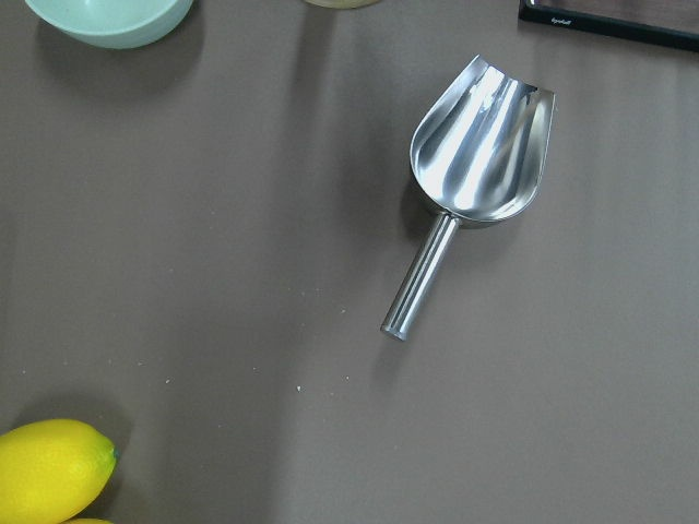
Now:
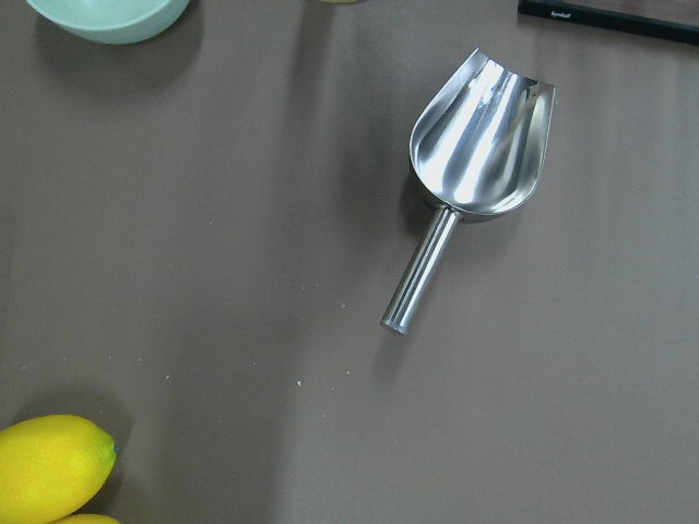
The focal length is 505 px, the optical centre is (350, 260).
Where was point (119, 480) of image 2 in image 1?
[118, 485]
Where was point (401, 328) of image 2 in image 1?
[401, 334]
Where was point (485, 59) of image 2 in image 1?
[486, 65]
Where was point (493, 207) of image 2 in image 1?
[492, 214]
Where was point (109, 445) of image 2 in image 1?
[109, 450]
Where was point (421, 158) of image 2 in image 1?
[421, 165]
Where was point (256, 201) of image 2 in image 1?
[256, 206]
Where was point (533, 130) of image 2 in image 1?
[533, 136]
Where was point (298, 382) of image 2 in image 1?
[298, 387]
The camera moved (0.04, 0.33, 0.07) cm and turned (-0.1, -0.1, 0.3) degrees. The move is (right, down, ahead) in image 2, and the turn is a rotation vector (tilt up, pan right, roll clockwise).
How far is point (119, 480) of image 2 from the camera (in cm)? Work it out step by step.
Match in image 1: (118, 485)
Lens distortion: small
Corrected for the turn = (118, 485) rotated by (0.1, 0.1, -0.3) degrees = (120, 485)
Shift in y = 485 - 480 = 5 px, too small to triangulate
Estimated depth: about 36.3 cm
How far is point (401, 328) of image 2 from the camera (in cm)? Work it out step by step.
Match in image 1: (401, 334)
Lens distortion: small
Corrected for the turn = (401, 334) rotated by (0.1, 0.1, -0.3) degrees = (402, 333)
Shift in y = 333 - 328 = 5 px, too small to triangulate
Estimated depth: about 32.6 cm
